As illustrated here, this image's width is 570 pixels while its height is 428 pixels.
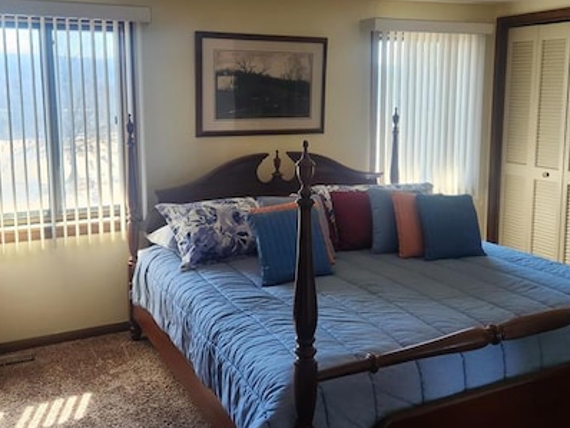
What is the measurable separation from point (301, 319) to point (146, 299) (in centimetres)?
174

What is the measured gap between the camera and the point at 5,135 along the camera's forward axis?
324 centimetres

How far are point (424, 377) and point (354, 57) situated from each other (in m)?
2.70

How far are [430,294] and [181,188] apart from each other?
1739 mm

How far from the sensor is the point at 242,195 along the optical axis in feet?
12.7

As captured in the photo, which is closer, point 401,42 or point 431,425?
point 431,425

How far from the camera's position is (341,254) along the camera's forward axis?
11.0 feet

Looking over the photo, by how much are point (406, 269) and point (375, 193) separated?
62 centimetres

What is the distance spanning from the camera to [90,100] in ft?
11.2

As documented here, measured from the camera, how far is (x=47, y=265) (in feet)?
11.5

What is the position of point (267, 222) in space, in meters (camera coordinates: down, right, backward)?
(0.04, -0.09, -2.90)

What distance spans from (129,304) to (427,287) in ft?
6.15

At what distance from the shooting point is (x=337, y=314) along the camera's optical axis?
7.95 ft

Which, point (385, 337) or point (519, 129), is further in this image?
point (519, 129)

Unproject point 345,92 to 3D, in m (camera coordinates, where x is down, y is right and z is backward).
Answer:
(-0.87, 0.43, -4.16)

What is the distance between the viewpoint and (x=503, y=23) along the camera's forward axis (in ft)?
14.6

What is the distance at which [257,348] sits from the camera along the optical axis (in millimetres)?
2119

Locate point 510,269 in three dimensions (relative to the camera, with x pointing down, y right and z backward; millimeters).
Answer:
(279, 1139, -3022)

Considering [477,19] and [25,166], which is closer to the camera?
[25,166]

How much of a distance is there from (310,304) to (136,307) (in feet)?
6.66

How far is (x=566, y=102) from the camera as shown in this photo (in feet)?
13.5

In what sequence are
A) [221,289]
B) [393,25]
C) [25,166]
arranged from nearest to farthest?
[221,289] < [25,166] < [393,25]

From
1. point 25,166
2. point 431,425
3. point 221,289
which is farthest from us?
point 25,166
